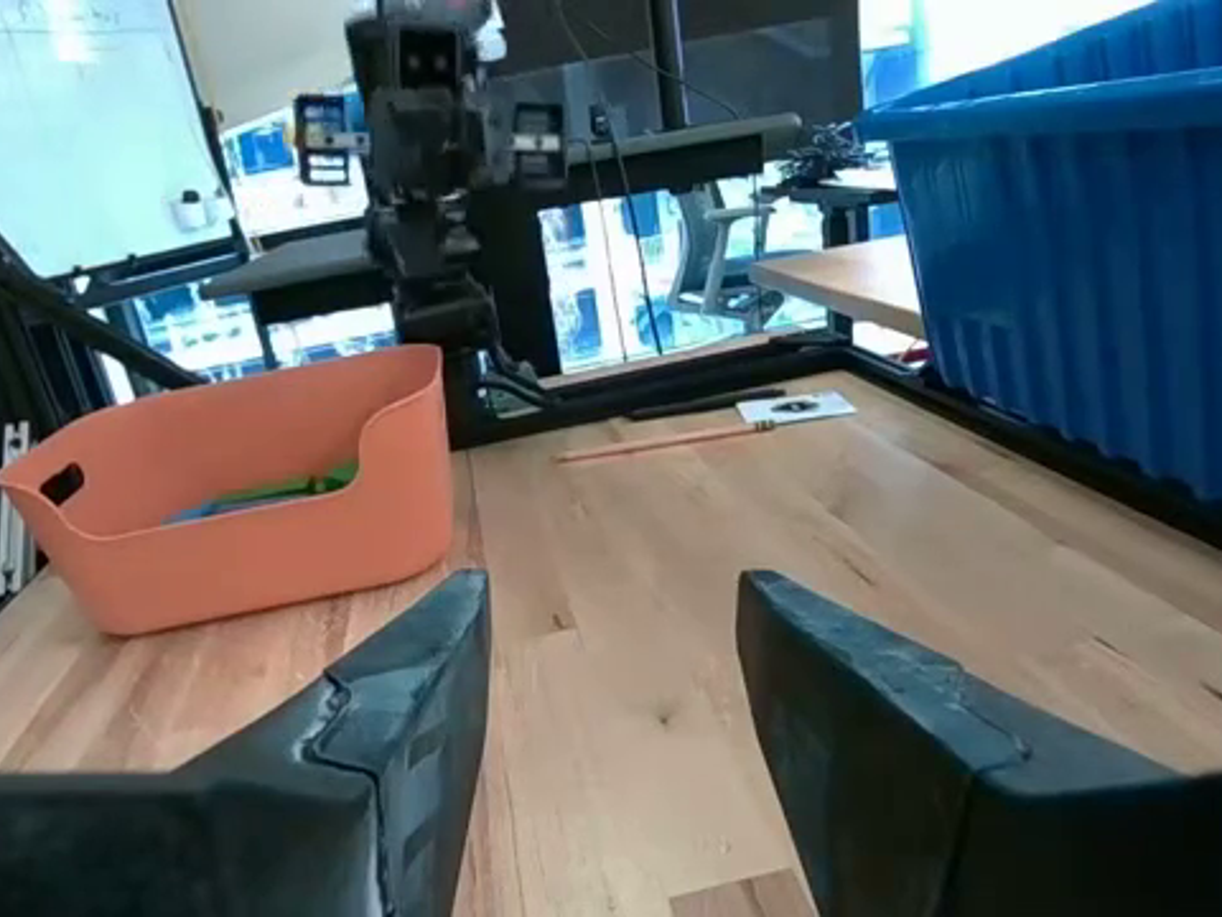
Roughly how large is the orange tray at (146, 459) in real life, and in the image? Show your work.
Actual size: about 25.0 cm
Edge pixels: (35, 537), (447, 455)
Size in pixels = sqrt((447 - 35)^2 + (537 - 455)^2) = 420 px
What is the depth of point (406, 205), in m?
0.646
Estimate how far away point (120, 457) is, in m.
0.609
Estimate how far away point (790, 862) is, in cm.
28.4
